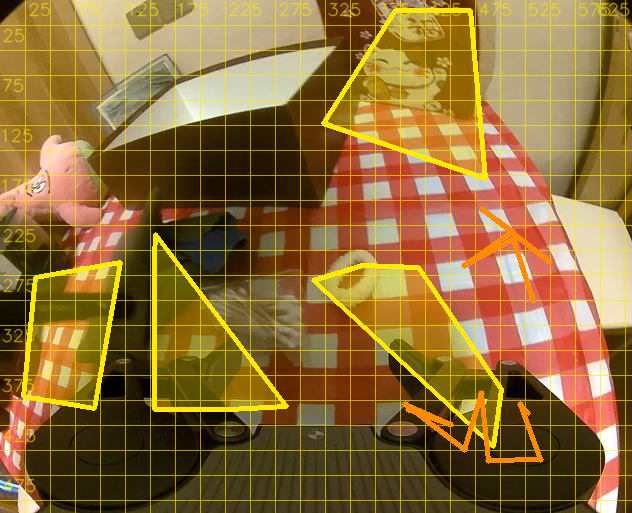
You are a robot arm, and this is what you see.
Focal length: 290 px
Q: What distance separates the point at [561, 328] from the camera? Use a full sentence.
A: The z-distance from the camera to the point at [561, 328] is 16.8 cm.
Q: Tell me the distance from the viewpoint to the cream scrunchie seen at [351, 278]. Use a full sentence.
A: In camera coordinates, the cream scrunchie seen at [351, 278] has a depth of 24.4 cm.
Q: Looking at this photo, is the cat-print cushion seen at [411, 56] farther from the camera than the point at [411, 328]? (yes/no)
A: Yes
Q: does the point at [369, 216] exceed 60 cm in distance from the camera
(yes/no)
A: No
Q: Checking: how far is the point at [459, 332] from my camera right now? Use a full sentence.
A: Looking through the camera, the point at [459, 332] is about 19.8 cm away.
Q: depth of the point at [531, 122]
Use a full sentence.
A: The z-distance from the camera to the point at [531, 122] is 55.6 cm.
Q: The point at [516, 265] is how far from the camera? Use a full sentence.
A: In camera coordinates, the point at [516, 265] has a depth of 21.1 cm.
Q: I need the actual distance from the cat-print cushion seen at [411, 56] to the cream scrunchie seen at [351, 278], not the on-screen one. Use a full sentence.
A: The vector from the cat-print cushion seen at [411, 56] to the cream scrunchie seen at [351, 278] has a length of 31.8 cm.
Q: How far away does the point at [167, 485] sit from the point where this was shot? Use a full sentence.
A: The camera is separated from the point at [167, 485] by 3.7 cm.
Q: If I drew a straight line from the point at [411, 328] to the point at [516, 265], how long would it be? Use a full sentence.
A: Going straight from the point at [411, 328] to the point at [516, 265] covers 11.2 cm.
